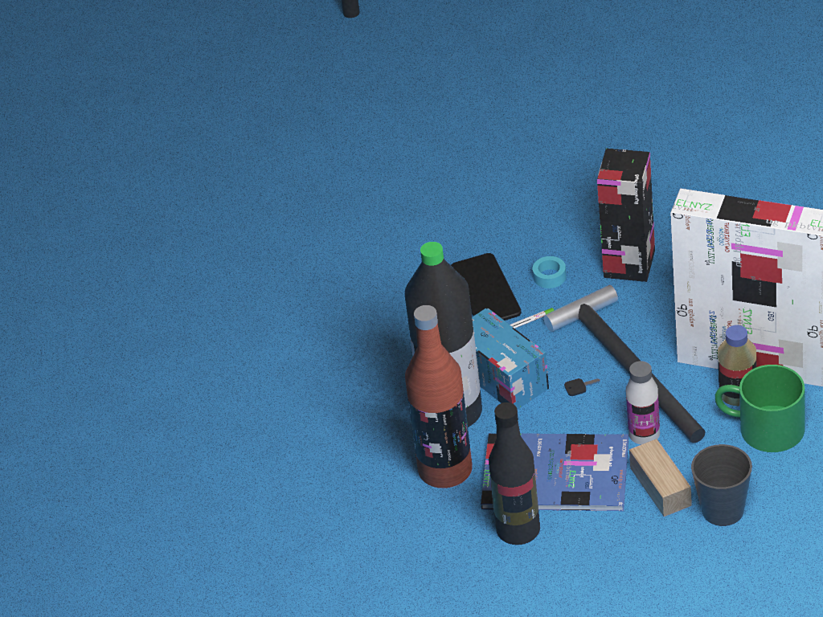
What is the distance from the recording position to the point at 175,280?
4.440 metres

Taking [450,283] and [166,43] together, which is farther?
[166,43]

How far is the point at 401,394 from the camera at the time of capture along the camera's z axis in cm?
422.4

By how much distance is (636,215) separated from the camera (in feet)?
13.952

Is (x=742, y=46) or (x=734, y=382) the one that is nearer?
(x=734, y=382)

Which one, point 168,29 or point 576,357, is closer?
point 576,357

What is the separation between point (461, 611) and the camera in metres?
3.925

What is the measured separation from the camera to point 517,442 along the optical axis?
388.8 centimetres

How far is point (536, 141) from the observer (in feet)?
15.054

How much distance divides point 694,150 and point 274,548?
0.979 m

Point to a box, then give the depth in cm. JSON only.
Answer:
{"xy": [626, 214], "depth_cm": 425.6}

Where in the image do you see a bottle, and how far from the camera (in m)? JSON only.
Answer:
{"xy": [513, 480], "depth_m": 3.911}

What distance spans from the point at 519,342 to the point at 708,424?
0.946 feet

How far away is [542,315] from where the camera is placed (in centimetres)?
430.4

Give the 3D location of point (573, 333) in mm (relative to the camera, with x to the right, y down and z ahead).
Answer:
(234, 37, 4279)

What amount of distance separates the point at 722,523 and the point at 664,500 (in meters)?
0.085

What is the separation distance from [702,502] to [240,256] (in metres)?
0.882

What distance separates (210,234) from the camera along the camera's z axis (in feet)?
14.788

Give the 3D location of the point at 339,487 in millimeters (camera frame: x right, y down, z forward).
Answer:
(-100, 248, 4107)
